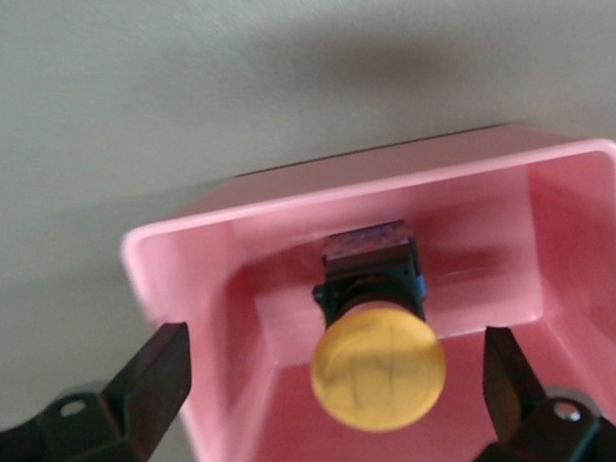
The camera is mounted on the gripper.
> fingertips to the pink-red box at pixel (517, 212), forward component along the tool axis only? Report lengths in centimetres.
About 5.9 cm
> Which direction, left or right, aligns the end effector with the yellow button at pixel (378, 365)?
Right
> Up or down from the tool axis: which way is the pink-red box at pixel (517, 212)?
Up
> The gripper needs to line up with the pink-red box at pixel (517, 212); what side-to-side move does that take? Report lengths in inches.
Right 2.9 in
